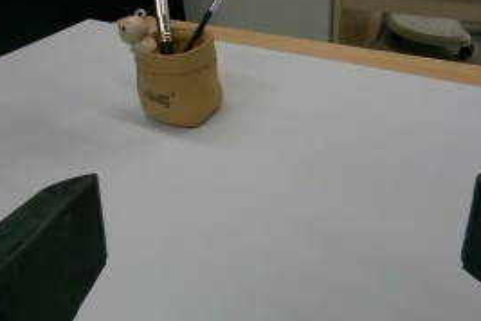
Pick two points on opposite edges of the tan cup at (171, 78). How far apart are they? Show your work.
True size ≈ 7.8 cm
Opposite edges: (137, 84), (217, 72)
Apparent size = √((217 - 137)² + (84 - 72)²) = 81 px
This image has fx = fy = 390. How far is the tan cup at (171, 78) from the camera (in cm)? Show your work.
Distance = focal length · true size / apparent size = 390 · 7.8 / 81 = 37.6 cm
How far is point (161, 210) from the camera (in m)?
0.298
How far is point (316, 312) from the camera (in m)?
0.222
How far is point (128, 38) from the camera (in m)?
0.346
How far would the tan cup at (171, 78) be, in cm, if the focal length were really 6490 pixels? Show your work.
Distance = focal length · true size / apparent size = 6490 · 7.8 / 81 = 625.0 cm
